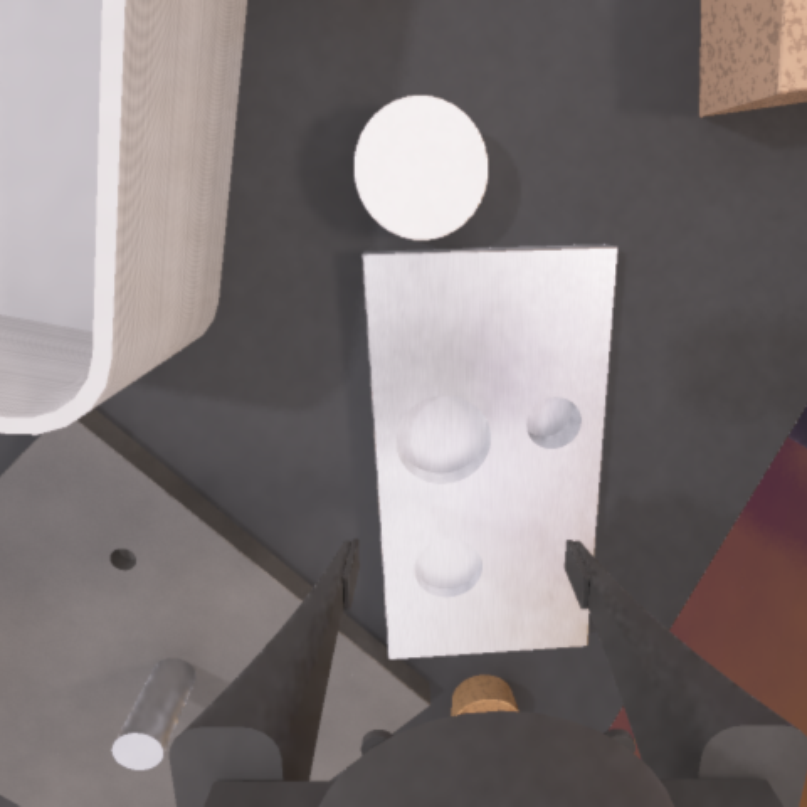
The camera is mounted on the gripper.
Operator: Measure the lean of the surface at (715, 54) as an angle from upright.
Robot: 0 degrees
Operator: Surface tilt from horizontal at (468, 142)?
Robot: 0 degrees
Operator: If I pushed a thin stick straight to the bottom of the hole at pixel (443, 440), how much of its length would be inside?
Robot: 0.9 centimetres
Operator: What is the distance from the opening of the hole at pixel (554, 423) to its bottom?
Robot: 1.2 centimetres
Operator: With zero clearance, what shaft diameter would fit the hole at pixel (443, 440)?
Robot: 3.5 centimetres
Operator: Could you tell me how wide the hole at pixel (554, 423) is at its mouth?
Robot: 2.1 centimetres
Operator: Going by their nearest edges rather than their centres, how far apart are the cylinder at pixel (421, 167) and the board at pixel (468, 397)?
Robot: 0.5 centimetres
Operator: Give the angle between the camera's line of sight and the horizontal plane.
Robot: 71 degrees
